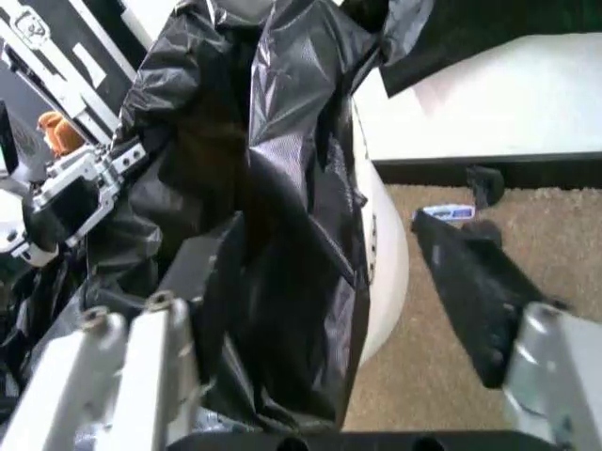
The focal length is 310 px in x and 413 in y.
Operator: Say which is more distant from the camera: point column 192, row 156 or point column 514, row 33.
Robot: point column 514, row 33
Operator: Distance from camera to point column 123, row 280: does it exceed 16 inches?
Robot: no
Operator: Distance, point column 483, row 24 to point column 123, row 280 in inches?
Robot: 17.3 inches
